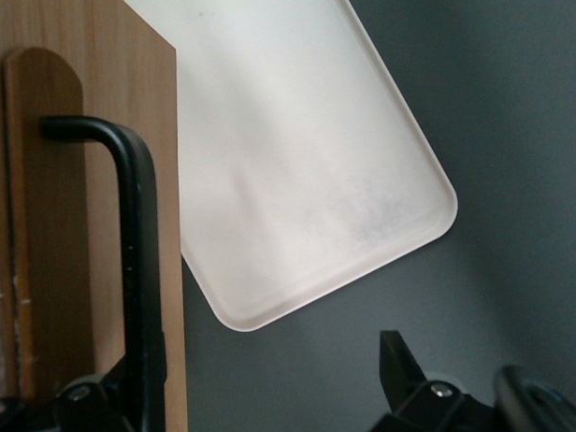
Depth-wise, of the spot at pixel <2, 223> and the spot at pixel <371, 252>, the nearer is the spot at pixel <2, 223>.
The vector from the spot at pixel <371, 252> to the spot at pixel <2, 223> has a length of 12.0 inches.
Straight-line distance, the spot at pixel <98, 94> to the spot at pixel <358, 37>: 10.7 inches.
